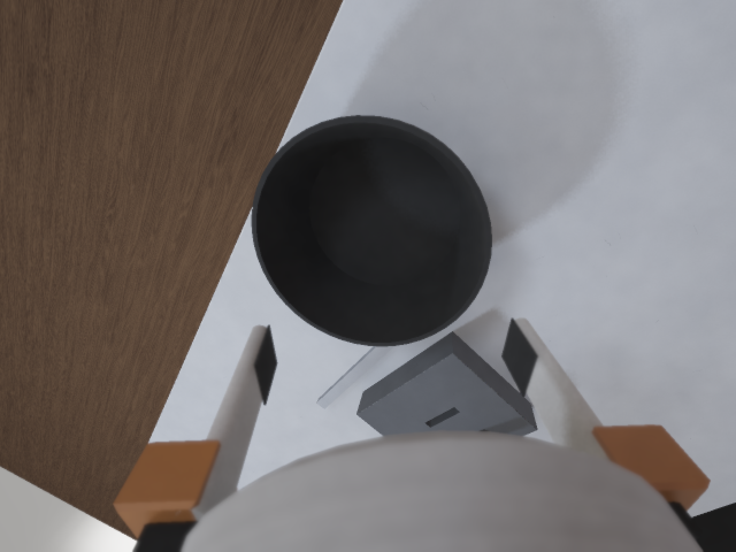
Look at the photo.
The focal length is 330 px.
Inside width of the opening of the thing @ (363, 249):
15.0 cm
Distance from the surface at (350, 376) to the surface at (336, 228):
16.3 cm
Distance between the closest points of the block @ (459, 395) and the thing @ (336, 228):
4.9 cm
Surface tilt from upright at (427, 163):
89°
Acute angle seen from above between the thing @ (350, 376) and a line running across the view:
54°
